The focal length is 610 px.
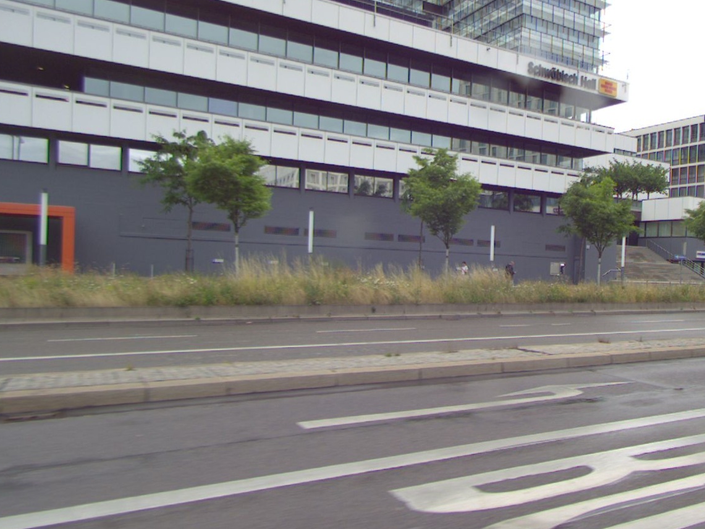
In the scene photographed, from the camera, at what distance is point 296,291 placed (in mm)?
20616

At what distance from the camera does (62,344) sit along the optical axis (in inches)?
471

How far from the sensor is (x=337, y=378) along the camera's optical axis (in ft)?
25.8

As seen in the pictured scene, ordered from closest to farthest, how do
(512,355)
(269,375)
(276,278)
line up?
(269,375), (512,355), (276,278)

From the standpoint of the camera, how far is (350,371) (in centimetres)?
799

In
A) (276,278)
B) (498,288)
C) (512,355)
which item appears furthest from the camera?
(498,288)

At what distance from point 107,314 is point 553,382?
13463 millimetres

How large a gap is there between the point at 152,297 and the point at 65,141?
22438 mm

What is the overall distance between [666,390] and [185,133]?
3476cm

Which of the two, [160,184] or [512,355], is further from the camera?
[160,184]

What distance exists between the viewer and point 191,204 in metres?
39.7

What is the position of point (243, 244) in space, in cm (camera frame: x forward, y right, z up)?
(4094, -693, 123)

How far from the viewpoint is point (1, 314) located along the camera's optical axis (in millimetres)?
17047

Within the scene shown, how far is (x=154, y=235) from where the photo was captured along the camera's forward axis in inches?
1532

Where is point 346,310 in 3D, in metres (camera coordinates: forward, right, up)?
(20.44, -0.15, -1.48)

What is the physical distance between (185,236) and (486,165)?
23.4 metres

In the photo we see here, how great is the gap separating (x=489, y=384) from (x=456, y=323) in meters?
9.84

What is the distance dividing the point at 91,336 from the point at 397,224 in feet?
109

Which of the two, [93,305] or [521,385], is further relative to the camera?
[93,305]

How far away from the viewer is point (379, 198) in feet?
147

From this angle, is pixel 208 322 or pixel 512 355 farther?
pixel 208 322

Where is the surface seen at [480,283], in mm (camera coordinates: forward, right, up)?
(24311, 5220, -754)

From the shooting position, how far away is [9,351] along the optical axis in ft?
35.6
